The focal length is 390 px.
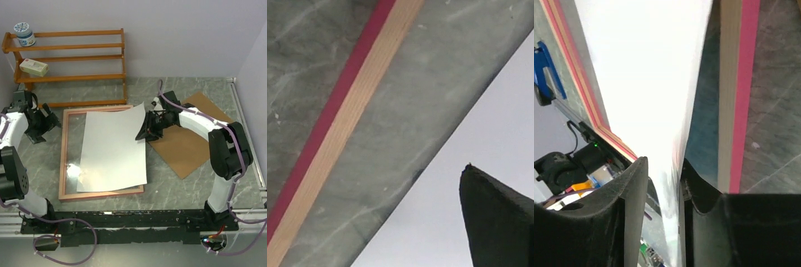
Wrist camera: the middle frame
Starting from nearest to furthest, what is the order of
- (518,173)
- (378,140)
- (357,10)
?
(357,10) < (378,140) < (518,173)

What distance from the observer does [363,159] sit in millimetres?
263

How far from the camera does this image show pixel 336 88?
0.735ft

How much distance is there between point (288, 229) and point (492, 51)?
178 millimetres

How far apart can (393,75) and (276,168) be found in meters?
0.094

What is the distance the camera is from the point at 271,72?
20.7 centimetres

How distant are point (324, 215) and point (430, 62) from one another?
0.131 m

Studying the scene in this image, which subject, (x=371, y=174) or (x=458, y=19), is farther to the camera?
(x=371, y=174)

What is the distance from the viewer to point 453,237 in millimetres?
347

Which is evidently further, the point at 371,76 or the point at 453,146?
the point at 453,146

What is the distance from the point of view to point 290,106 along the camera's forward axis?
222 mm

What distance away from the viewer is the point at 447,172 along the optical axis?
302 millimetres

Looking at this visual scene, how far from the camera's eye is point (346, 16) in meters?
0.208

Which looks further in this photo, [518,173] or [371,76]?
[518,173]

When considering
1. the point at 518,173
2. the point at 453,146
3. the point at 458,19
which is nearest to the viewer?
the point at 458,19

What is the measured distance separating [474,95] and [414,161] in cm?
6.3

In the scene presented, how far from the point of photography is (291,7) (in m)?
0.194

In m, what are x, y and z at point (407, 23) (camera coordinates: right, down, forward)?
(0.004, -0.058, 0.205)

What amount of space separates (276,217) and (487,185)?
0.172m

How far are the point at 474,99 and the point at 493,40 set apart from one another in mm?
42

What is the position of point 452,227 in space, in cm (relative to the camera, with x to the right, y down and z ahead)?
(4.4, 8.1, 34.0)

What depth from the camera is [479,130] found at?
0.957 ft

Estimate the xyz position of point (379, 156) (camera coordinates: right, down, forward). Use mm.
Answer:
(-15, 16, 267)
